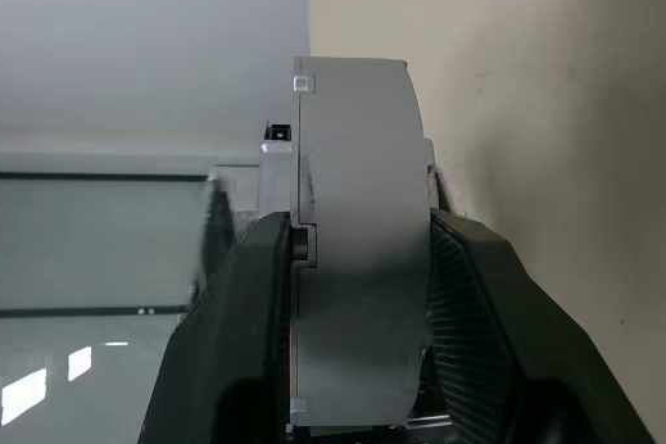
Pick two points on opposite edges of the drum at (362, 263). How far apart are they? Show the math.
Actual size ≈ 7.5 cm
Edges: (358, 425), (368, 59)
Size in the image = √((368 - 358)² + (425 - 59)²) = 366 px
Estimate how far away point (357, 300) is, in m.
0.087
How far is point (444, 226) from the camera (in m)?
0.084
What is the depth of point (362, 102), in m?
0.102
